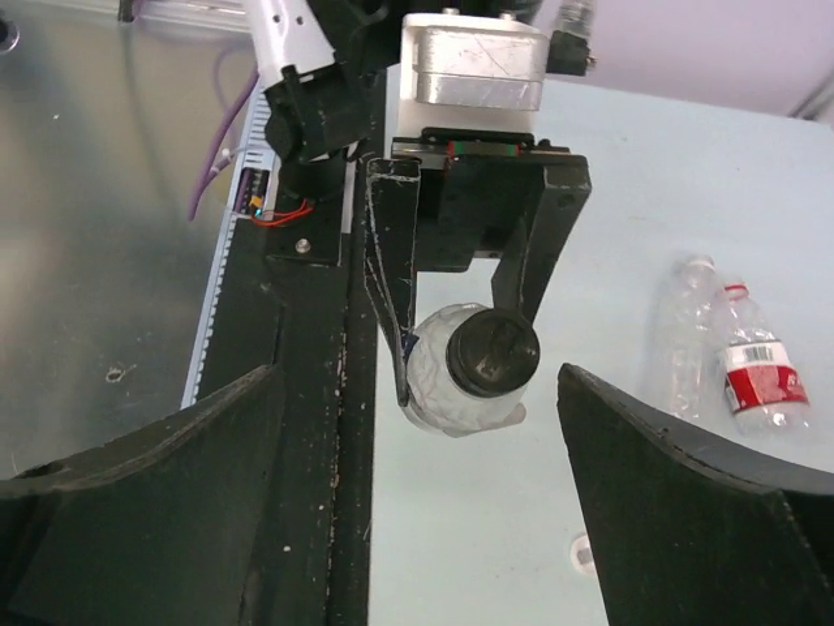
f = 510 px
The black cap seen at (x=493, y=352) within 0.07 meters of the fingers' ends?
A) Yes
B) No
A)

